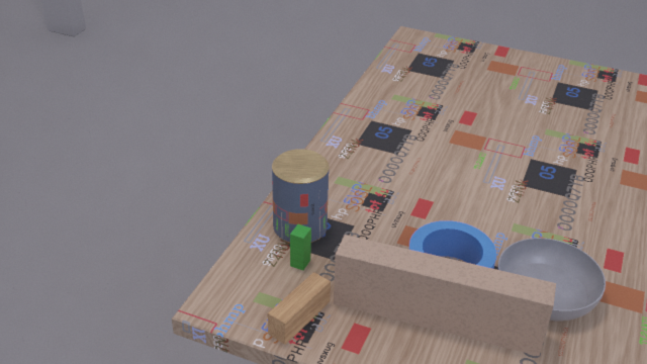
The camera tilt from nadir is 53°.
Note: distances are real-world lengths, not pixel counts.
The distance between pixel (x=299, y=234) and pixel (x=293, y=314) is 120 mm.
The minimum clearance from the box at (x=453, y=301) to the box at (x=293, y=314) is 5 mm.
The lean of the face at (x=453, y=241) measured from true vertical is 0°.
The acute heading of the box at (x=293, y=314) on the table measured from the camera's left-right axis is 53°.
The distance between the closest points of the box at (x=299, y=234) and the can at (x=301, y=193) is 20 mm.
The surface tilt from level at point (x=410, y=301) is 90°.
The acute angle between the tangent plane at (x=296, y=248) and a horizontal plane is 90°.
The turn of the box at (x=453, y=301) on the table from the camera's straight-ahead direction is 73°.
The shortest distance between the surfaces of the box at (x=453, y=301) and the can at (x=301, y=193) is 84 mm.
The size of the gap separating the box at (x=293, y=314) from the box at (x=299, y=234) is 41 mm.
